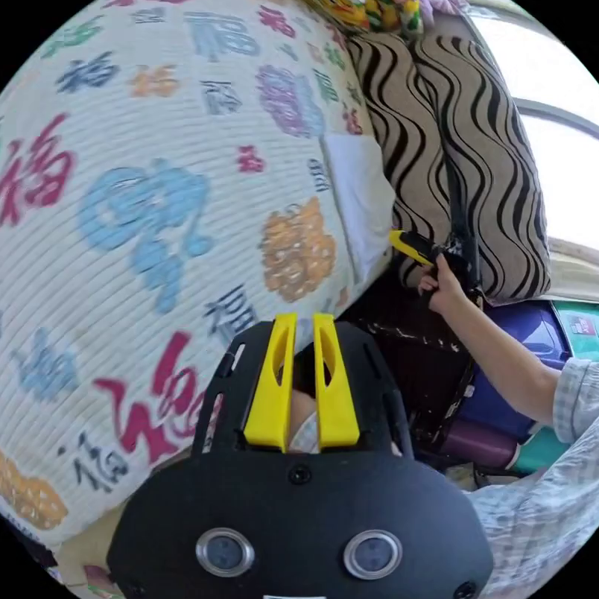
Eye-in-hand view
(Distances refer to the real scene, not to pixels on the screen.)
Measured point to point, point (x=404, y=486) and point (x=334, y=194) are 46.4 cm apart.
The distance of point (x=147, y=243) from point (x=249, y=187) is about 15.1 cm.
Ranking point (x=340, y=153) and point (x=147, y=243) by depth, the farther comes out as point (x=340, y=153).
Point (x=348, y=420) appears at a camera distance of 6.3 cm.
